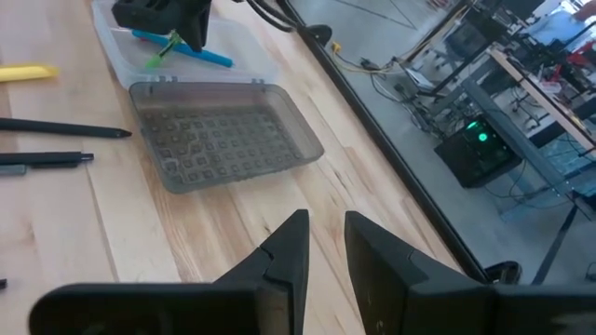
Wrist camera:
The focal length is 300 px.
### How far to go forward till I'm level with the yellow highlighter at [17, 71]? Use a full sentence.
For the fingertips to be even with the yellow highlighter at [17, 71], the arm must advance 20 centimetres.

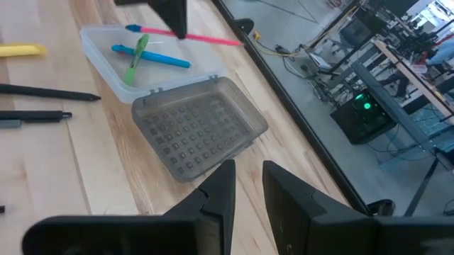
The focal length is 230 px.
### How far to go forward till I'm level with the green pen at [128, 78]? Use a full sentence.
For the fingertips to be even with the green pen at [128, 78], the arm must advance 26 centimetres.

